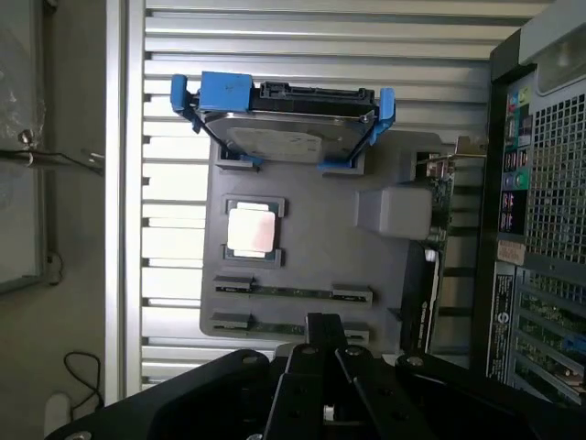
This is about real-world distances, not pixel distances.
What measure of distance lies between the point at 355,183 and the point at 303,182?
49mm

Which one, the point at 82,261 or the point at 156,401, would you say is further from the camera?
the point at 82,261

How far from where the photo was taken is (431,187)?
0.282m

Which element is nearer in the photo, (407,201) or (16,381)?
(407,201)

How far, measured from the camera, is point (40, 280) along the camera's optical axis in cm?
111.2

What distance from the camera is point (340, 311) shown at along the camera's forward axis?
34.4cm

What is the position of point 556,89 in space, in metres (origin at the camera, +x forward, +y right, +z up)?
(0.255, 0.189, 0.097)

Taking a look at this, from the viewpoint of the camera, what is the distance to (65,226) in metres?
1.193

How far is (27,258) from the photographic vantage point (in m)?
1.098

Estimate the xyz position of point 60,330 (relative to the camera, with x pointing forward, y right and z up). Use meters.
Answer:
(1.214, -0.788, -0.361)

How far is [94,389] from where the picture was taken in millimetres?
1221

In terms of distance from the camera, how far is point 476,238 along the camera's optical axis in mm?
346

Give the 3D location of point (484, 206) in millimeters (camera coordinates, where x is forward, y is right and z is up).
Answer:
(325, 175, 16)

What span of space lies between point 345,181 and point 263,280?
12.3cm

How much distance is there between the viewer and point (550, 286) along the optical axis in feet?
0.924

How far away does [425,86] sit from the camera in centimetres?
34.2

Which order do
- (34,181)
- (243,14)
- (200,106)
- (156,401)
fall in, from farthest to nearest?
(34,181) > (243,14) > (200,106) > (156,401)

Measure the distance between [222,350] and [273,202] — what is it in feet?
0.520

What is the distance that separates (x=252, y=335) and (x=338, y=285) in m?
0.098

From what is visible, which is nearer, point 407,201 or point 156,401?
point 156,401

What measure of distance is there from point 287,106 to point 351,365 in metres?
0.140

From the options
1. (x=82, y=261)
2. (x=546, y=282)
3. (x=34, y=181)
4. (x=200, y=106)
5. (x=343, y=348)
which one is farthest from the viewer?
(x=82, y=261)

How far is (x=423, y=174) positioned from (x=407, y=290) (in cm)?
9.7
